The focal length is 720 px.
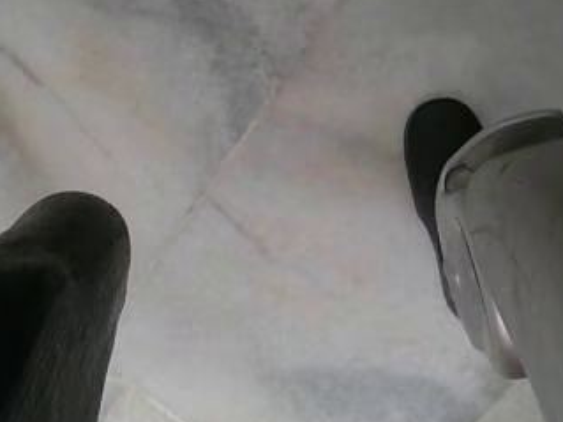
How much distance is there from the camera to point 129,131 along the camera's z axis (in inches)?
22.72

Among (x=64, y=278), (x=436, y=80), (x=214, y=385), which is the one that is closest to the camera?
(x=64, y=278)

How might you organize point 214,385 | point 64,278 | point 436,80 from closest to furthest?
point 64,278
point 436,80
point 214,385

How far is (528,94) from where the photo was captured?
20.75 inches

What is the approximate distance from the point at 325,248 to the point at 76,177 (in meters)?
0.209

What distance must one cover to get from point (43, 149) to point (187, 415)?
0.253 metres

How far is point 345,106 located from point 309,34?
61 mm

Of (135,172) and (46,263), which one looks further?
(135,172)

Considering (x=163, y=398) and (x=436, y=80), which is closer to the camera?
(x=436, y=80)

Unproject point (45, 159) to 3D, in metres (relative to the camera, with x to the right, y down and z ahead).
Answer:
(-0.191, -0.042, 0.590)

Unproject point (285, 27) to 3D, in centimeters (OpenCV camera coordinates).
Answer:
(0.3, -13.9, 54.2)

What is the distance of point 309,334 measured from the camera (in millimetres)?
592

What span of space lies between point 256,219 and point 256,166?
43 millimetres

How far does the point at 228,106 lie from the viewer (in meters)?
0.563

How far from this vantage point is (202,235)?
588 millimetres

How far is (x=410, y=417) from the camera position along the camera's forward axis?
59.4cm

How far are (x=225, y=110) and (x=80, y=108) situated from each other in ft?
0.384

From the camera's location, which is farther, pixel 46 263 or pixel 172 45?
pixel 172 45

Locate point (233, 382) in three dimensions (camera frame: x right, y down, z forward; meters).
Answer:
(-0.040, 0.143, 0.610)

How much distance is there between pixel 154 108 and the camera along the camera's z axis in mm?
570

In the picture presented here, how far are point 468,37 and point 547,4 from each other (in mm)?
60

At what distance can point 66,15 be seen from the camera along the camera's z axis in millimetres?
563

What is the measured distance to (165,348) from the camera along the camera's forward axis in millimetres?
612
